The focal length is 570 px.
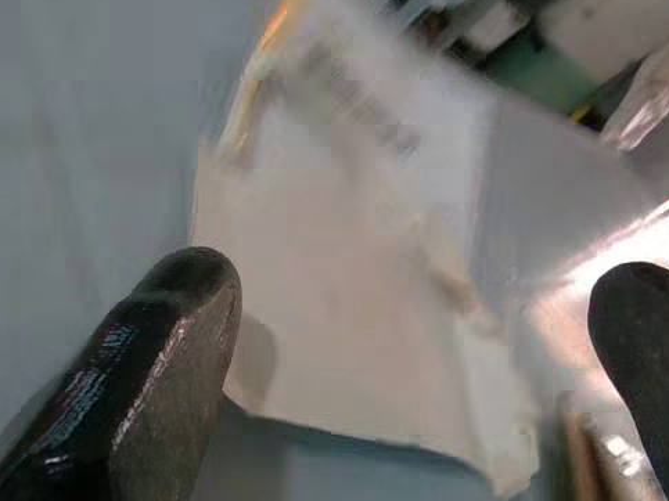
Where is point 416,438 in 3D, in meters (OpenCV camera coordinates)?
(0.022, 0.050, 0.151)

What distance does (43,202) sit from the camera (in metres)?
0.123

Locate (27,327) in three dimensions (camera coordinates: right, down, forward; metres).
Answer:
(-0.056, 0.014, 0.107)

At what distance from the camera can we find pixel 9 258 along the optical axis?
11.2 centimetres

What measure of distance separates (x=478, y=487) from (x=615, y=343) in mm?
93

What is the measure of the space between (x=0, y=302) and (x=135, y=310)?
0.046 meters

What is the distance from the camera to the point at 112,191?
0.439 feet

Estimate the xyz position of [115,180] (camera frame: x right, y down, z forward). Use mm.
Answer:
(-51, -17, 136)

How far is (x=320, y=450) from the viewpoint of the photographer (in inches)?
4.99

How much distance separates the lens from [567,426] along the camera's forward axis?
221 mm

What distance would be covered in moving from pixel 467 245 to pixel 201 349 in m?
0.173

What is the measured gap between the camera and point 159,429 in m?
0.070

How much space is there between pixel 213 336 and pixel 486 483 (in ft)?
0.397

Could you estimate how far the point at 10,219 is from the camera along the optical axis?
117mm

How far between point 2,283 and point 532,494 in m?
0.169

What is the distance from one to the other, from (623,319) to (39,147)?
125 millimetres

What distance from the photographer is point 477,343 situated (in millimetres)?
209

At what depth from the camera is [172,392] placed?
72 mm
